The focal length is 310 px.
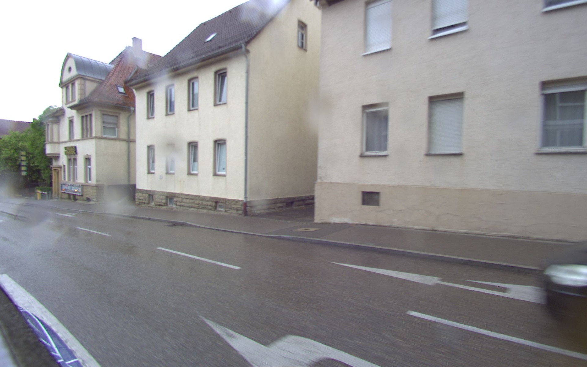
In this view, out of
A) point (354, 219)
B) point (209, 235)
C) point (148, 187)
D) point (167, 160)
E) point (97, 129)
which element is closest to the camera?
point (354, 219)

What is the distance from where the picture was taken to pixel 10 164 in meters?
43.5

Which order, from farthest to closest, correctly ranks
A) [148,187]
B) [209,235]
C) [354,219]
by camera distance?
[148,187] > [209,235] > [354,219]

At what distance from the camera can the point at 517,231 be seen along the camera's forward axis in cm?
689

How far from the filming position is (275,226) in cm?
1004

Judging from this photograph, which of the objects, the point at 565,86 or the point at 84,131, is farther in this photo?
the point at 84,131

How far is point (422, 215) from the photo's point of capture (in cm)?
819

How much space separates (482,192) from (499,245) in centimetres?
123

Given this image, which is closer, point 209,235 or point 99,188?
point 209,235

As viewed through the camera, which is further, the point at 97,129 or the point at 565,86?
the point at 97,129

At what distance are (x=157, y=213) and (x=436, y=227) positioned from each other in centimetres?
1245

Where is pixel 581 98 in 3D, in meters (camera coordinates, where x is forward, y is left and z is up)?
(6.58, -6.30, 1.77)

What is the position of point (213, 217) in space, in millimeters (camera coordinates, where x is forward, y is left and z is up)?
(12536, 3114, -1402)

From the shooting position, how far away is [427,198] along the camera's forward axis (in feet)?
26.6

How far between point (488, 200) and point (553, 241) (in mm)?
1419

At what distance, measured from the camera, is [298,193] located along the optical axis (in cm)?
1511

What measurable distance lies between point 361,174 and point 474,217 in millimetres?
3162

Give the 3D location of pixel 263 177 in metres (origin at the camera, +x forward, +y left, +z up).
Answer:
(13.14, 1.09, 0.21)

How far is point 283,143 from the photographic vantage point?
46.2ft

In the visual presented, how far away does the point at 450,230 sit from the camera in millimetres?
7751

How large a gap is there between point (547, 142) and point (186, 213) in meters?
13.3

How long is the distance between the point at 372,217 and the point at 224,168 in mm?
7395

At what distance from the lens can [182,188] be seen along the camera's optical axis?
51.1 ft
